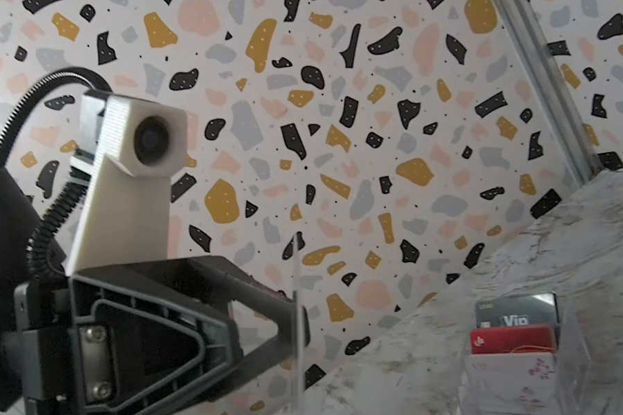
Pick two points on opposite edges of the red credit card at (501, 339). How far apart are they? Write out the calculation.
Physical size: about 8.0 cm
Endpoints: (471, 341), (554, 337)
Size in pixels = sqrt((554 - 471)^2 + (341 - 337)^2) = 83 px
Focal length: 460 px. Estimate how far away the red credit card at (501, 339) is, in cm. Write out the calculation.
Depth = focal length * physical size / size in pixels = 460 * 8.0 / 83 = 44.3 cm
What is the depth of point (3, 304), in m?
0.245
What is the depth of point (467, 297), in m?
0.678
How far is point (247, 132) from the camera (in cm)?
73.6
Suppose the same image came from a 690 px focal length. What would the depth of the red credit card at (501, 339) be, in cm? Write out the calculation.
Depth = focal length * physical size / size in pixels = 690 * 8.0 / 83 = 66.5 cm
